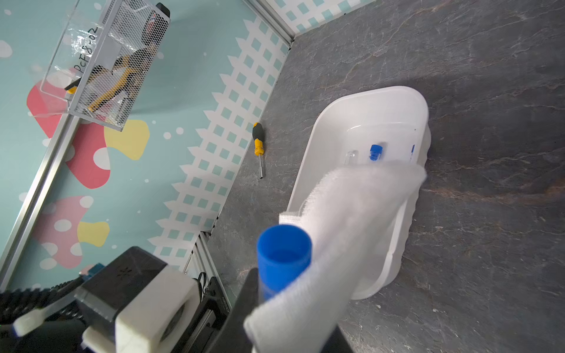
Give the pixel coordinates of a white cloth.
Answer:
(351, 213)

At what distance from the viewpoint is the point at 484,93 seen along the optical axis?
0.234 m

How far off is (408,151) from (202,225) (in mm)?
674

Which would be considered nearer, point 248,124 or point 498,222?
point 498,222

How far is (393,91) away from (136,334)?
1.019ft

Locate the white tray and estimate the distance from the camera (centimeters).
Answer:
(366,103), 29.4 centimeters

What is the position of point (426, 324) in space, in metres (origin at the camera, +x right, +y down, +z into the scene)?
(0.157, 0.151, 0.209)

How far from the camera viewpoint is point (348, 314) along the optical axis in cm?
26.8

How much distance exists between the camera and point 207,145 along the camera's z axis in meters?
0.666

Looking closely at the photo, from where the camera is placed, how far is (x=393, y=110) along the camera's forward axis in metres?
0.278

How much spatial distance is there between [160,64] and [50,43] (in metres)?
0.209

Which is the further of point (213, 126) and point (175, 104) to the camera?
point (213, 126)

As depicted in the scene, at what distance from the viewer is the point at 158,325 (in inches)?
3.39

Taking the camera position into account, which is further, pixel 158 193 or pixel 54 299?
pixel 158 193

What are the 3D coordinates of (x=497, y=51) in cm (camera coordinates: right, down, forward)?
(26.4, -13.3, 23.7)

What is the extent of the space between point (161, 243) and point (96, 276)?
2.172 feet

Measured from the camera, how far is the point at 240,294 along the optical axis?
0.245ft

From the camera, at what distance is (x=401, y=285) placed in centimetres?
23.5

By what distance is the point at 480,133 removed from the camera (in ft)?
0.738
